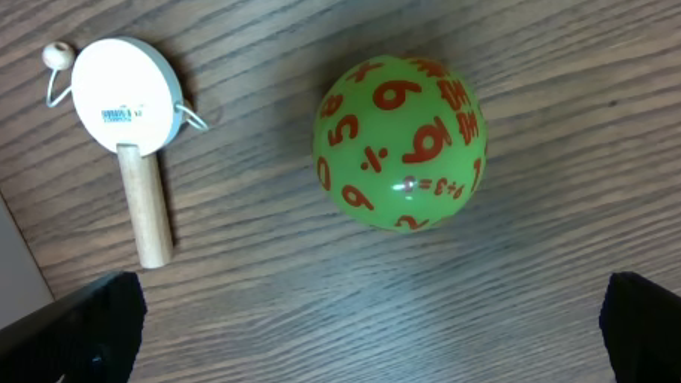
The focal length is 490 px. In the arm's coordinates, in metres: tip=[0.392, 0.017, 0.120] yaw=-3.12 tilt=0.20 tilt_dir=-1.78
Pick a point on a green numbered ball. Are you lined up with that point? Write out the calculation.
Green numbered ball: at (401, 124)
Going straight down, the gripper lands at: (357, 184)
Offset right in the picture ≈ 0.013 m
Offset up in the picture ≈ 0.021 m
Picture right, in the arm's axes = (cos(yaw), sin(yaw)) = (cos(-3.12), sin(-3.12)) = (-1.000, -0.022)
Picture up, in the arm's axes = (-sin(yaw), cos(yaw)) = (0.022, -1.000)
Move = offset right · picture right + offset up · picture up = 0.013 · (-1.000, -0.022) + 0.021 · (0.022, -1.000) = (-0.013, -0.021) m
Target = tip + move = (0.392, 0.017) + (-0.013, -0.021) = (0.379, -0.004) m
Length of the move = √((-0.013)² + (-0.021)²) = 0.025 m
Lined up (within 0.02 m)? 0.025 ≥ 0.02, so no
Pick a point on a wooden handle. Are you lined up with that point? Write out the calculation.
Wooden handle: at (139, 167)
Going straight down, the gripper lands at: (357, 184)
Offset right in the picture ≈ -0.092 m
Offset up in the picture ≈ -0.010 m (as if seen from straight overhead; perspective puts the point's pixel above the landing spot)
Picture right, in the arm's axes = (cos(yaw), sin(yaw)) = (cos(-3.12), sin(-3.12)) = (-1.000, -0.022)
Picture up, in the arm's axes = (-sin(yaw), cos(yaw)) = (0.022, -1.000)
Move = offset right · picture right + offset up · picture up = -0.092 · (-1.000, -0.022) + (-0.010) · (0.022, -1.000) = (0.092, 0.012) m
Target = tip + move = (0.392, 0.017) + (0.092, 0.012) = (0.484, 0.029) m
Length of the move = √(0.092² + 0.012²) = 0.093 m
Lined up (within 0.02 m)? 0.093 ≥ 0.02, so no
